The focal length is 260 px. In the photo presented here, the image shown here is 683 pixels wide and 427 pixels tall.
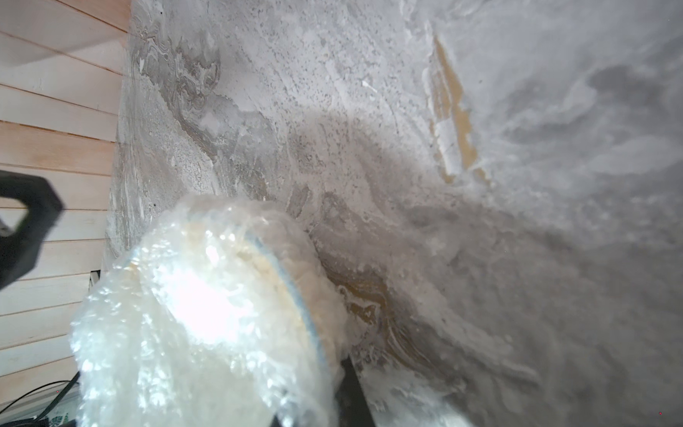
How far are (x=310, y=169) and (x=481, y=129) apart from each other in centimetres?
8.1

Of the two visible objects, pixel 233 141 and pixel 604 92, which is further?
pixel 233 141

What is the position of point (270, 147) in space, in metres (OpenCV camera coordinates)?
(-0.046, -0.039, 0.160)

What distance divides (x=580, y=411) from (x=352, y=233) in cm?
8.8

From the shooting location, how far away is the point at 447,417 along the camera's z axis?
0.096 m

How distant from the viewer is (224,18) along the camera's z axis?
0.645 ft

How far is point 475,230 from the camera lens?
3.61 inches

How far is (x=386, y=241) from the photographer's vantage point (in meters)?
0.112

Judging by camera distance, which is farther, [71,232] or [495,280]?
[71,232]

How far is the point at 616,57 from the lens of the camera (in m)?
0.073

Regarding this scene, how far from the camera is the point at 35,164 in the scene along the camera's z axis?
389mm

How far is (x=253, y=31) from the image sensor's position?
172mm

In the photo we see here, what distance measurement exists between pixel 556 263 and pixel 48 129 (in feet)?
2.099

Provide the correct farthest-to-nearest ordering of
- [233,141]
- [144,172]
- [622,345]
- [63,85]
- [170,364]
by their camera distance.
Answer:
1. [63,85]
2. [144,172]
3. [233,141]
4. [170,364]
5. [622,345]

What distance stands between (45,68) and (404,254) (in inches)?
23.05

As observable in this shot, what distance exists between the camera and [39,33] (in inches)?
13.55

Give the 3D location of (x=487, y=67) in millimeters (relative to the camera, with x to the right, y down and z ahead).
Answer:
(49, -46, 90)

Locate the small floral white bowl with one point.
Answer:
(286, 289)
